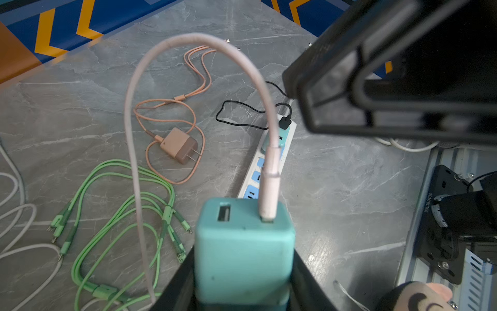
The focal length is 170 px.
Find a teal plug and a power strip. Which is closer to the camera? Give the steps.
Teal plug: at (244, 248), depth ≈ 6.6 cm
Power strip: at (249, 190), depth ≈ 26.6 cm
Depths: 6.6 < 26.6
Closer to the camera: teal plug
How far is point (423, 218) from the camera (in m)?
0.316
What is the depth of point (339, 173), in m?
0.331
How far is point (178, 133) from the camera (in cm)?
28.7
